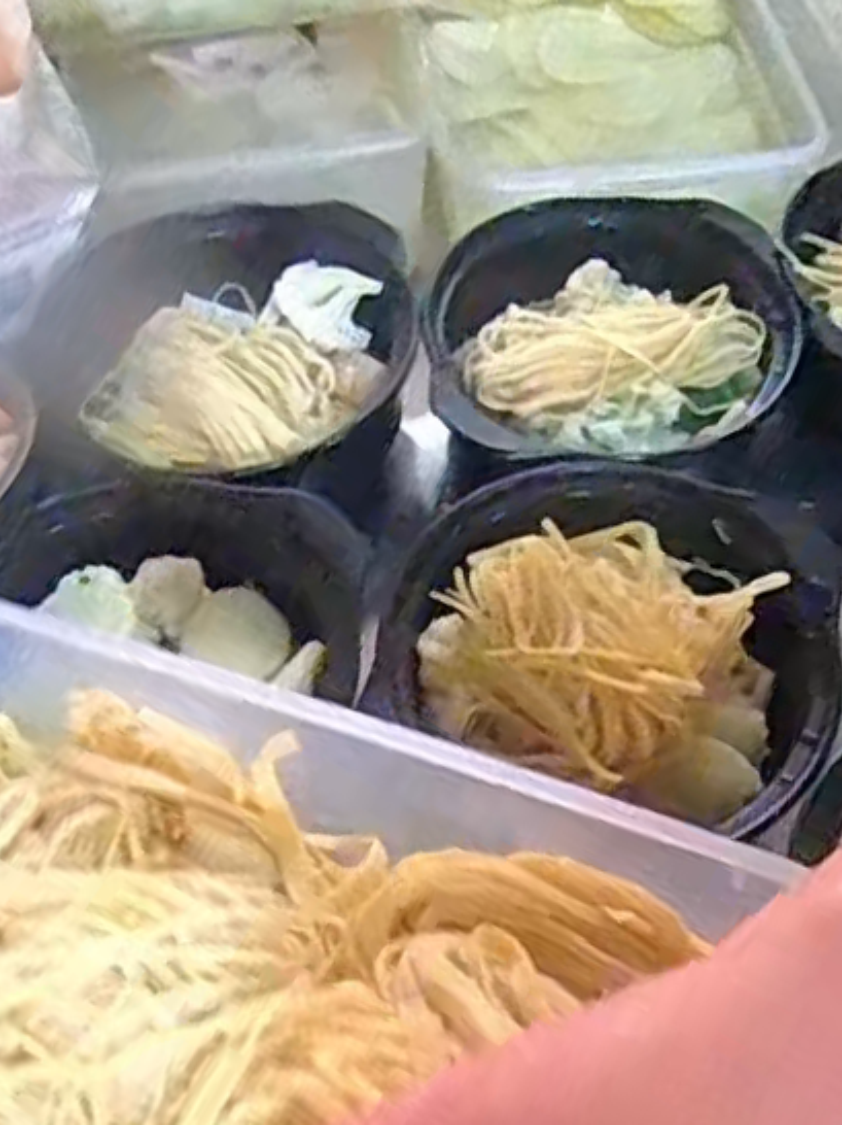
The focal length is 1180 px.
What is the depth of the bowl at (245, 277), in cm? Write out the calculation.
Edge pixels: (20, 342), (417, 342)
Actual size ≈ 19.9 cm
Size in pixels = 417 - 20 = 397 px
Distance from the camera = focal length * actual size / size in pixels = 1180 * 19.9 / 397 = 59.1 cm
